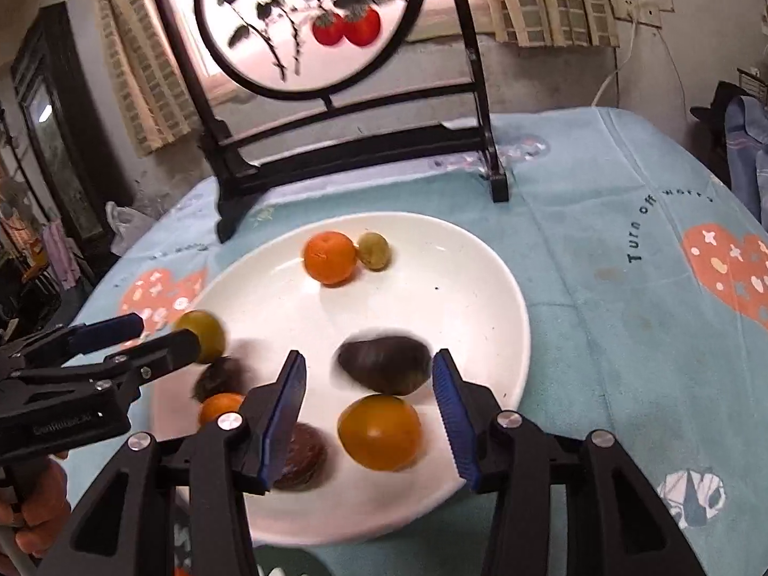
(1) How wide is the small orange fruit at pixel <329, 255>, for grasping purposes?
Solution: 1.7 inches
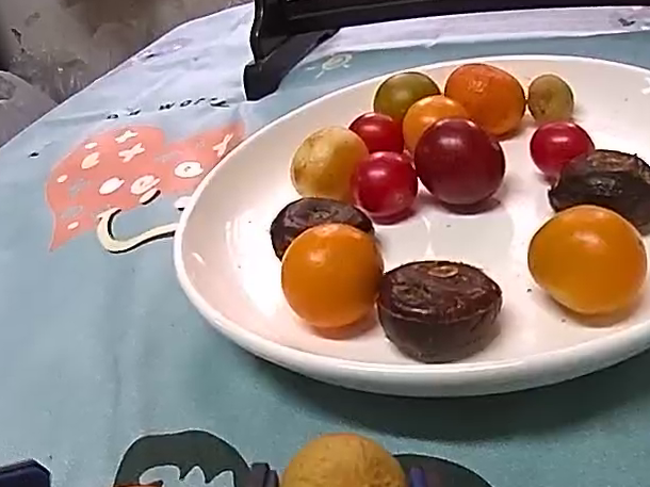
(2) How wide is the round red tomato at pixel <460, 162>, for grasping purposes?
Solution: 1.6 inches
